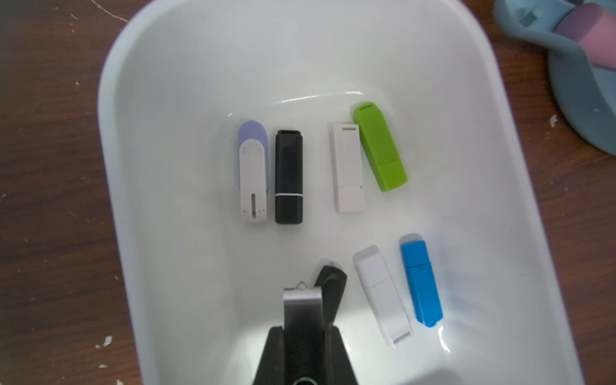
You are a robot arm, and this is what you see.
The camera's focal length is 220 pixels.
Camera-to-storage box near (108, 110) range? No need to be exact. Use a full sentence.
The photo places the storage box near (108, 110) at a depth of 3 in.
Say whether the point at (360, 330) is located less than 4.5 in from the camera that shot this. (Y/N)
N
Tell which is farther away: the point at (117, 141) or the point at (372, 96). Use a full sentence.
Comparing how far the point at (117, 141) and the point at (372, 96) are from the camera, the farther is the point at (372, 96).
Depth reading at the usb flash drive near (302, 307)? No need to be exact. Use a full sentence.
From the viewpoint of this photo, the usb flash drive near (302, 307) is 3 in away.
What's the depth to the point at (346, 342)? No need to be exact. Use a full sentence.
The distance between the lens and the point at (346, 342) is 6 in.
